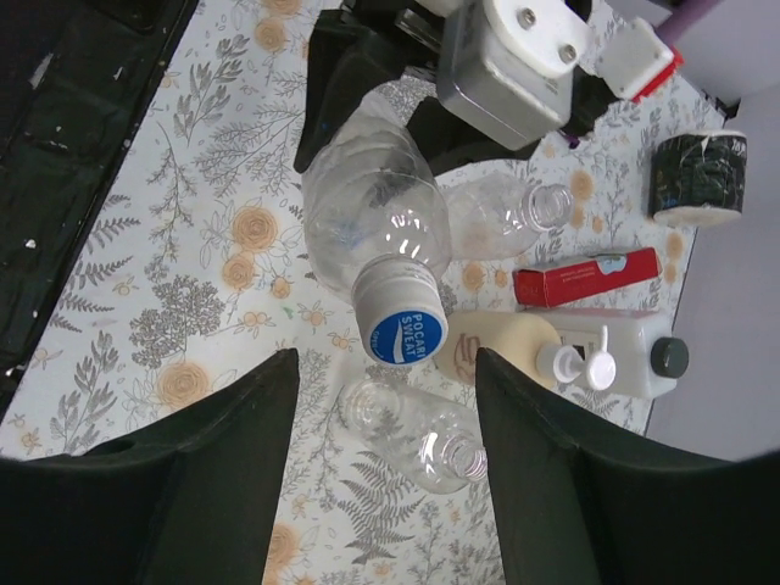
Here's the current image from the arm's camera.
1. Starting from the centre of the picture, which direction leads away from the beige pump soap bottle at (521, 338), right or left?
left
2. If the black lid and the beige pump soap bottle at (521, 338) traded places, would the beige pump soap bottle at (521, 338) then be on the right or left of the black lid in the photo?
right
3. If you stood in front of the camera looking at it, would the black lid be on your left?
yes
